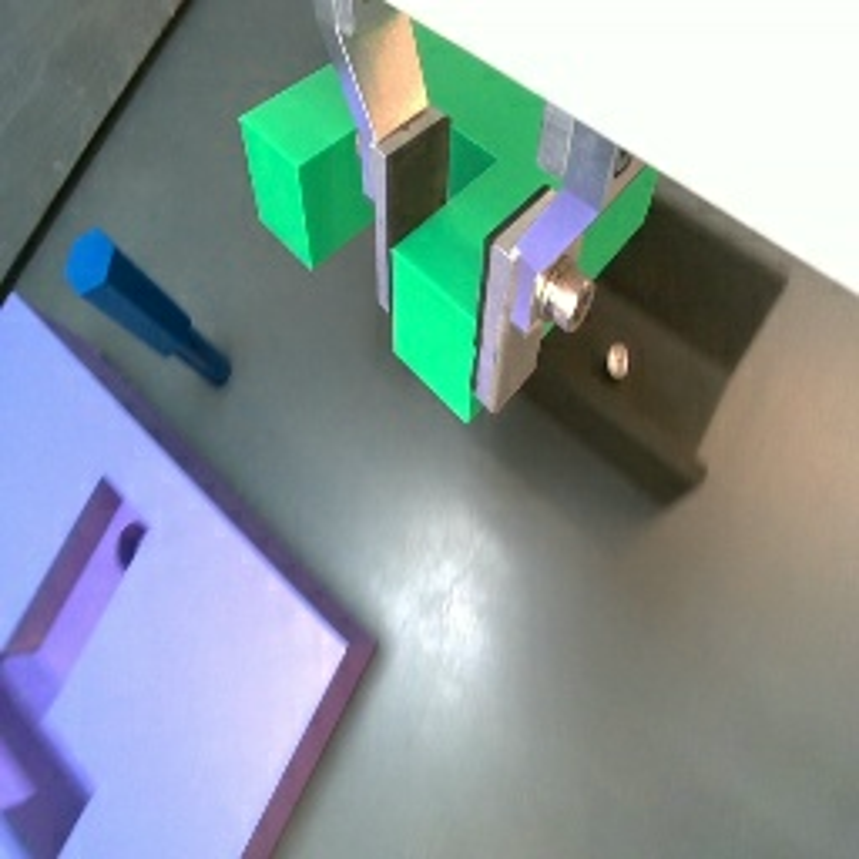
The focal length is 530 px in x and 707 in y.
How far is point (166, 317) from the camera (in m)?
0.244
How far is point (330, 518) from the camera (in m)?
0.277
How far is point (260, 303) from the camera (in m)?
0.310
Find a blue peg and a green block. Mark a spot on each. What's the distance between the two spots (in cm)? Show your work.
Blue peg: pixel (98, 273), depth ≈ 20.9 cm
Green block: pixel (300, 145), depth ≈ 17.2 cm
Offset across the image ≈ 9.2 cm
Depth offset = 20.9 − 17.2 = 3.7 cm
Straight-line distance = √(offset across the image² + depth offset²) = √(9.2² + 3.7²) = 9.9 cm
